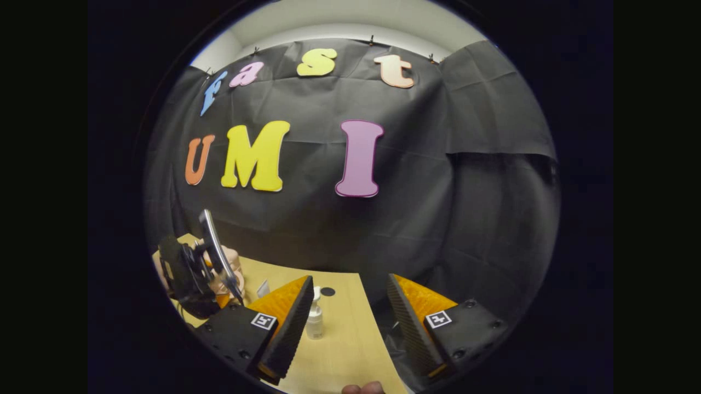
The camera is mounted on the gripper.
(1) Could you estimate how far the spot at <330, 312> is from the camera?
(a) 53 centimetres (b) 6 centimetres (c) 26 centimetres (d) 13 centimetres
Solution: a
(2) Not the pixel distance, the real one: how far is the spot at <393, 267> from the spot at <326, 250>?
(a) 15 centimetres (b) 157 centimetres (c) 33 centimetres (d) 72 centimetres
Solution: c
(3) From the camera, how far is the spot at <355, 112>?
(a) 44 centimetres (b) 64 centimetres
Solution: b
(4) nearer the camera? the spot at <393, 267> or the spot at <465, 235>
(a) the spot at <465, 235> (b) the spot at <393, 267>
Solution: a
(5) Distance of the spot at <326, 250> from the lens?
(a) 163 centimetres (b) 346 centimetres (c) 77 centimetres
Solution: c
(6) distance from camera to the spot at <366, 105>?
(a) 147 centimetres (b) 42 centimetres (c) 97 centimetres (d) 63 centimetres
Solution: d
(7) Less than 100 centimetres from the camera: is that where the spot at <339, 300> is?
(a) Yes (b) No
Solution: a
